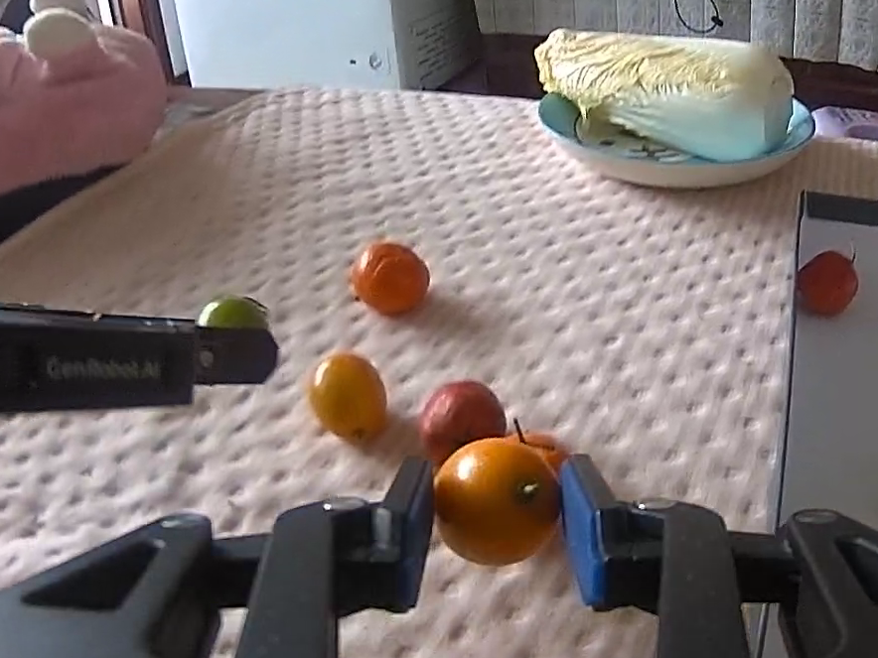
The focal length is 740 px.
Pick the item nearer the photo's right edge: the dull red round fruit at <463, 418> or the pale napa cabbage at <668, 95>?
the pale napa cabbage
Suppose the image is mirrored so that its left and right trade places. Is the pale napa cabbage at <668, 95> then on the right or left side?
left
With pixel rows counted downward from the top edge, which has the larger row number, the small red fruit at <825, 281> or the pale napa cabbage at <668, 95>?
the small red fruit
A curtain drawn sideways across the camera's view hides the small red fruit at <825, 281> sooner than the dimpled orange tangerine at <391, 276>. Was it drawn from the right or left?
right
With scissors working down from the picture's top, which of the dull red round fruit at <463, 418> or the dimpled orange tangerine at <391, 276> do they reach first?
the dimpled orange tangerine
